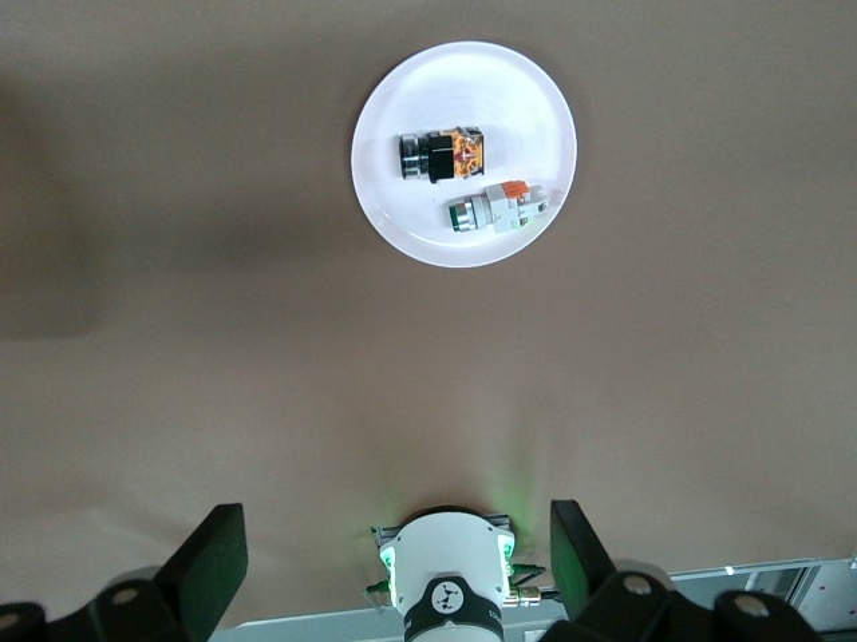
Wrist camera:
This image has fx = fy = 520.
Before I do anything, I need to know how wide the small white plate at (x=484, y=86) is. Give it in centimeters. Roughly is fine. 18 cm wide.
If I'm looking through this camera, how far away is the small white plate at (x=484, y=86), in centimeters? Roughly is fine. Maybe 40 cm.
